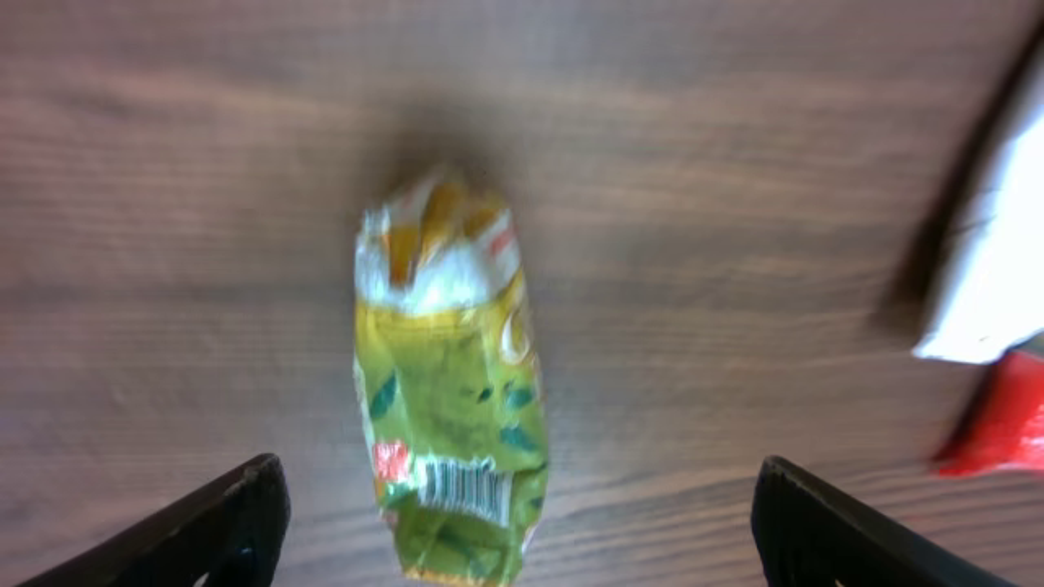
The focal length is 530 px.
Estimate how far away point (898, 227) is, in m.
0.21
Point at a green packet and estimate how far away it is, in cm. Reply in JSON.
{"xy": [447, 366], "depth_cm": 15.4}
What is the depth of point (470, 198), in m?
0.17
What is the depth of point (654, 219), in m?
0.20
